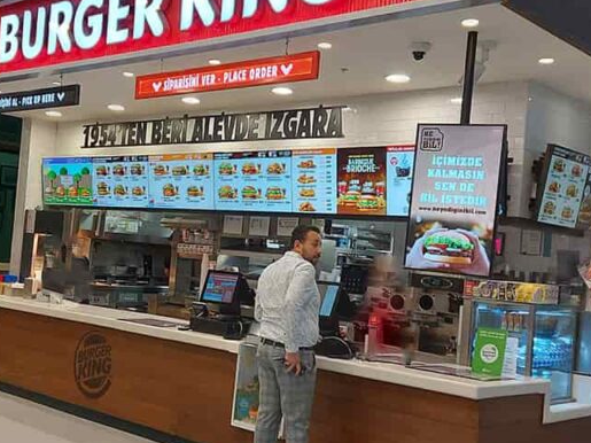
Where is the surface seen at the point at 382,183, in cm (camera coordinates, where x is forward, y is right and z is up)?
(699, 73, 33)

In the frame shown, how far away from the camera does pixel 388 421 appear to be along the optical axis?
185 inches

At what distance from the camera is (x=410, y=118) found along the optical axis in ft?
23.1

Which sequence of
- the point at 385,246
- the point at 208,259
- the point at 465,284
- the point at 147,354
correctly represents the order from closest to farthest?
the point at 465,284 → the point at 147,354 → the point at 385,246 → the point at 208,259

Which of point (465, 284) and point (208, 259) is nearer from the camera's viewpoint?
point (465, 284)

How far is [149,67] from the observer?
6.59m

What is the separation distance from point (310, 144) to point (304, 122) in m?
0.34

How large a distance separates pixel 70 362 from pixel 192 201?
8.15 ft

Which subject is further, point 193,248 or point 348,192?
point 193,248

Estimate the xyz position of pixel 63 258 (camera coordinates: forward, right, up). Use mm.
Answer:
(9415, -2738, -441)

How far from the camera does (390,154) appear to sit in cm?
695

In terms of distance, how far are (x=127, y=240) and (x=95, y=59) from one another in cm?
317

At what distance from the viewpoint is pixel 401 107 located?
7.11 metres

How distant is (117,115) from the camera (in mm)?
9232

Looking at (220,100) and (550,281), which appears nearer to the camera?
(550,281)

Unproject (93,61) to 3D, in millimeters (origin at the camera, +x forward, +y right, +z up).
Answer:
(6408, -1619, 1285)

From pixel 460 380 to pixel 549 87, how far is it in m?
2.91

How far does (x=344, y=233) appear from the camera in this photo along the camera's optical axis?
7.41m

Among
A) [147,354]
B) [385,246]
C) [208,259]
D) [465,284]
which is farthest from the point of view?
[208,259]

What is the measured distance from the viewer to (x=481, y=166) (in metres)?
4.89

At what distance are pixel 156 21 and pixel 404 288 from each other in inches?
118

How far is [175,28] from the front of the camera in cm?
583

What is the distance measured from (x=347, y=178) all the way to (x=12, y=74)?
3149 mm
